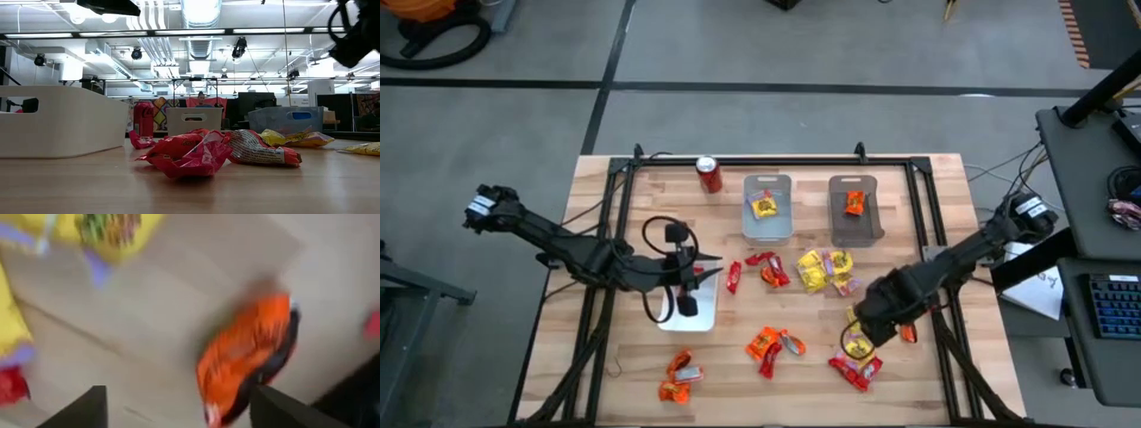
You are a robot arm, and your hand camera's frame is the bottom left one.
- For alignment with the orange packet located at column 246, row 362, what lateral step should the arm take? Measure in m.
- 0.033 m to the right.
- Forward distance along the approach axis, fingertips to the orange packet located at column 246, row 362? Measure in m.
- 0.067 m.
